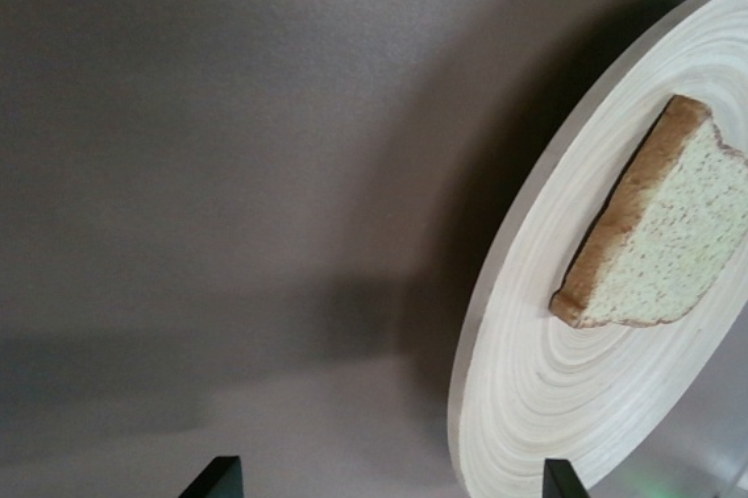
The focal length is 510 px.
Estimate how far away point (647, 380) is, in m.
0.376
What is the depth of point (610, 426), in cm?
36.4
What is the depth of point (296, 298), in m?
0.180
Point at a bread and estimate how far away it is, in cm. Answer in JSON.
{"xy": [681, 207], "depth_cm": 26.2}
